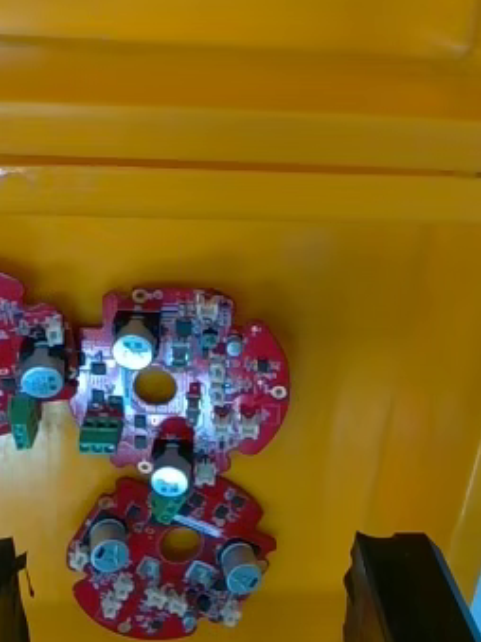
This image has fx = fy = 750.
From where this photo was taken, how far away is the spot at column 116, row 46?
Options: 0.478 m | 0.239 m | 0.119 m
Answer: 0.239 m
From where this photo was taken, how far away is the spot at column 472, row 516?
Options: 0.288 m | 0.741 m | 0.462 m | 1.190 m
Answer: 0.288 m
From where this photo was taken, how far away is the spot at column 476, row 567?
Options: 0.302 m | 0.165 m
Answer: 0.302 m
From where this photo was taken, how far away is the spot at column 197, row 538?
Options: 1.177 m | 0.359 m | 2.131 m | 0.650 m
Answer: 0.359 m
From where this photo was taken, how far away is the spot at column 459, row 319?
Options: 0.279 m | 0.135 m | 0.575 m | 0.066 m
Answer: 0.279 m
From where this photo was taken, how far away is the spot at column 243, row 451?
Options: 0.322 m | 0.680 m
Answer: 0.322 m
